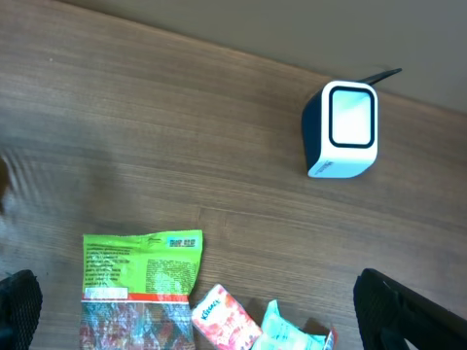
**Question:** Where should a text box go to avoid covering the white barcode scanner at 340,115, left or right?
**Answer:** left

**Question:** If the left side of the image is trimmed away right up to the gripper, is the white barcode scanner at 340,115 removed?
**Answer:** no

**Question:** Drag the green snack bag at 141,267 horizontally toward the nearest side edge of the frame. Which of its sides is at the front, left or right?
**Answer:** left

